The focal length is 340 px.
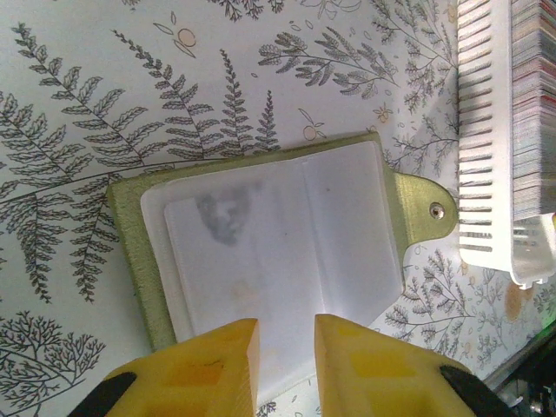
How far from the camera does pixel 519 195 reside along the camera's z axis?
0.23 metres

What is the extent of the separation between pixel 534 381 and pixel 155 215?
1.327 ft

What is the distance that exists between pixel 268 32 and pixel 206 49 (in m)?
0.04

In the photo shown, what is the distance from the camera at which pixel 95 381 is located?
118 millimetres

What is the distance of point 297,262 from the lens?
6.15 inches

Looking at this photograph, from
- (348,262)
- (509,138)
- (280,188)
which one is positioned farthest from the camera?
(509,138)

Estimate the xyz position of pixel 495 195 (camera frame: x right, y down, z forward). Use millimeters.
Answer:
(149, -10, 233)

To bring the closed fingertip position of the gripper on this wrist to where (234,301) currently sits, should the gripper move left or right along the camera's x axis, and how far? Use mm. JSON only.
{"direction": "left", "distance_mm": 21}

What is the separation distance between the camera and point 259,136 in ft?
0.52

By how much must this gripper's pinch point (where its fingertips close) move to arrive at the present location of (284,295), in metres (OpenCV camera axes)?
(0.000, 0.005, 0.058)

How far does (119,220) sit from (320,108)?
0.12 m

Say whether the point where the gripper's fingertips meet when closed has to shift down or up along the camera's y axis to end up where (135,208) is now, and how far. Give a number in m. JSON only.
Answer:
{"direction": "up", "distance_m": 0.035}

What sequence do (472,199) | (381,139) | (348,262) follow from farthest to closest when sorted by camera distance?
(472,199) → (381,139) → (348,262)

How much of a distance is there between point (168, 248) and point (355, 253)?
0.317 ft

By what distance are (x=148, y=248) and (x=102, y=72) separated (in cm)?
6.6

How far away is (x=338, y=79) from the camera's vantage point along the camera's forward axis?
0.625ft

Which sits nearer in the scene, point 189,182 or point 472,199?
point 189,182

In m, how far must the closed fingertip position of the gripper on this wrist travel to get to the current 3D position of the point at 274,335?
0.06

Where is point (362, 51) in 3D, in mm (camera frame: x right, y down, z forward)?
(49, -95, 204)

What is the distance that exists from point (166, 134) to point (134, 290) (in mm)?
61

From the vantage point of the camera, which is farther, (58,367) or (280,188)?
(280,188)

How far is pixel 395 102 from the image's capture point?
0.22 meters

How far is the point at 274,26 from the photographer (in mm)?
165

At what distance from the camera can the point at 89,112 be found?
118 mm

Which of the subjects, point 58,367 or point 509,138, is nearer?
point 58,367

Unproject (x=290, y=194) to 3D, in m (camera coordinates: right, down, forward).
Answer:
(0.004, -0.007, 0.149)

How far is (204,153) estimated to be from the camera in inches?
5.64
